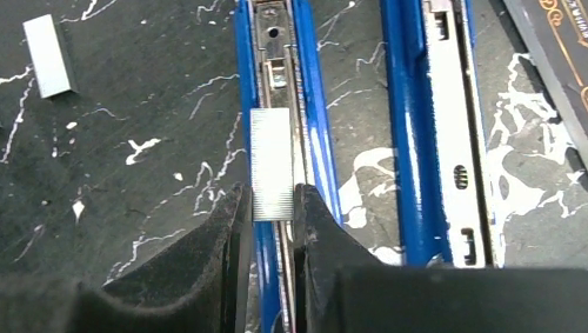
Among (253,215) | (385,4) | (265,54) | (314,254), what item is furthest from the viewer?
(385,4)

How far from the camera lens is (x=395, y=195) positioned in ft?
0.668

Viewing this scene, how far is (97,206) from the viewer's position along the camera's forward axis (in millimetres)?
208

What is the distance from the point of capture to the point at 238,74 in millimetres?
210

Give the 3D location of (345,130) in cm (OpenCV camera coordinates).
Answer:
(2.1, -1.5, 20.7)

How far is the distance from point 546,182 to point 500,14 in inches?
2.81

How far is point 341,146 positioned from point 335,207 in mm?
27

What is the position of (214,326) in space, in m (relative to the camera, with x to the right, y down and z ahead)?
(-0.012, 0.024, 0.077)

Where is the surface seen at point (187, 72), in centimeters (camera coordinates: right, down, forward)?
(-4.4, -3.9, 21.1)

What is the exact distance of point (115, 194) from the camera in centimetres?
20.8

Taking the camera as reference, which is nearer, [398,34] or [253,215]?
[253,215]

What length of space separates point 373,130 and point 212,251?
0.412 feet

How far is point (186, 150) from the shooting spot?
0.209 metres

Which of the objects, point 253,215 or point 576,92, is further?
point 576,92

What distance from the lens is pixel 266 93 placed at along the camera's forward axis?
18.2cm

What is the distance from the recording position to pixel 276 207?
0.152 m

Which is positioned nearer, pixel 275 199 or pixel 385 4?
pixel 275 199

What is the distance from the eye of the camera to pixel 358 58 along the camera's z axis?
20.9 centimetres

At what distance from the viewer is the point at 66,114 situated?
0.696ft

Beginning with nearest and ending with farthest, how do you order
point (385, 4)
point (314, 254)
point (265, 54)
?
point (314, 254) → point (265, 54) → point (385, 4)

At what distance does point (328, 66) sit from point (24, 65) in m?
0.129

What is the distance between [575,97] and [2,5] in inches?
9.48

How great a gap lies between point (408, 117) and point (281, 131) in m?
0.062
